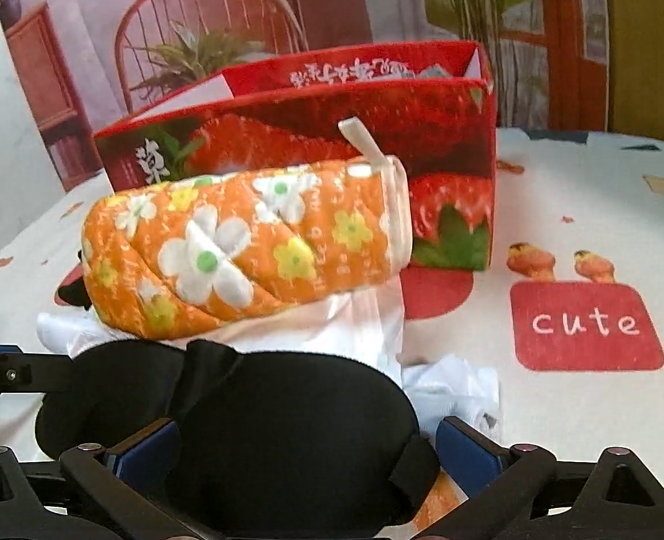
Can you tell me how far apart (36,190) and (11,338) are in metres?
0.970

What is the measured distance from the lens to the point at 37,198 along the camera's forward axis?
1.045 meters

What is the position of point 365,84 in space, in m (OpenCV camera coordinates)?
(0.020, -0.105, 0.225)

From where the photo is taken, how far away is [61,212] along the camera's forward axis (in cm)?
56.3

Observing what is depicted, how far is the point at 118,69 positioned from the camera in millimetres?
739

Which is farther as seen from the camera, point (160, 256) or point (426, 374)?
point (160, 256)

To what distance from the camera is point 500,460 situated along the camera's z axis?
9.2 cm

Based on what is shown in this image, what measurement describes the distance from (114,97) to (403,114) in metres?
0.799

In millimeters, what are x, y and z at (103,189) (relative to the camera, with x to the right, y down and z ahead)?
(-352, -134, 595)

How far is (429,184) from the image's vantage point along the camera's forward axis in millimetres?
250

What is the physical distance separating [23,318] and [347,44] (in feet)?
1.996

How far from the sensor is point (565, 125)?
1.968 ft

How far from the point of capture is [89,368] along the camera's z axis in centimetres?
21.2

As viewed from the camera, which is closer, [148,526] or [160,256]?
[148,526]

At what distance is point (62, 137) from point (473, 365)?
41.31 inches

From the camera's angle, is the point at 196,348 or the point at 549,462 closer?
the point at 549,462

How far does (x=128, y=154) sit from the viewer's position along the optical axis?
30.5 cm

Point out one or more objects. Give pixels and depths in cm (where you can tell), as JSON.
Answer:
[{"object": "desk", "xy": [615, 208], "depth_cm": 32.0}, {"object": "red box", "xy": [305, 110], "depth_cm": 24.5}, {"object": "black sleep mask", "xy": [282, 425]}, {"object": "orange flowered pouch", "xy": [242, 247], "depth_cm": 21.0}]
